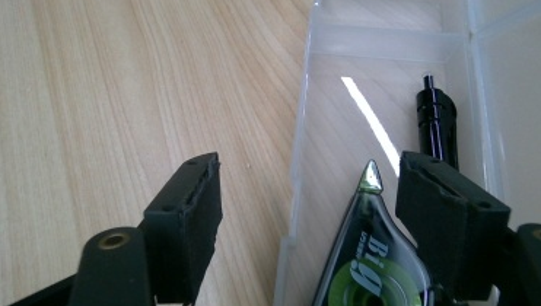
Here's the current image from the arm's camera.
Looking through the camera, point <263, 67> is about 6.3 inches away.
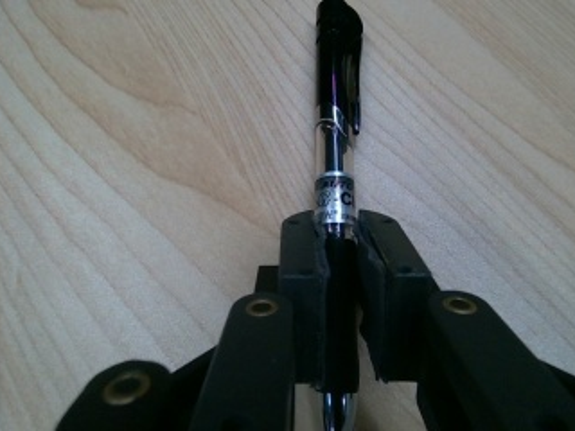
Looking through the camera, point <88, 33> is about 5.7 inches away.
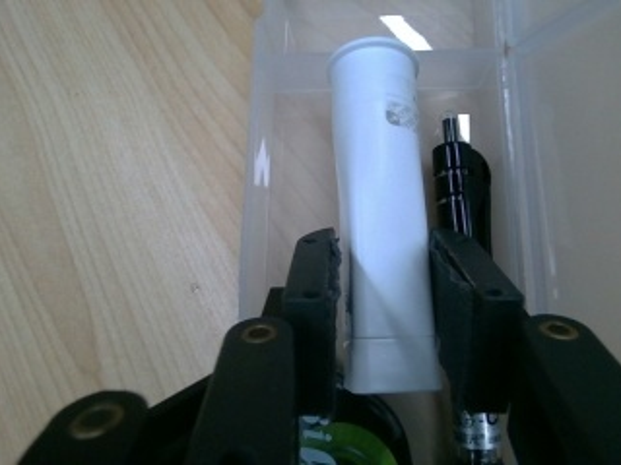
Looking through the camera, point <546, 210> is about 4.8 inches away.
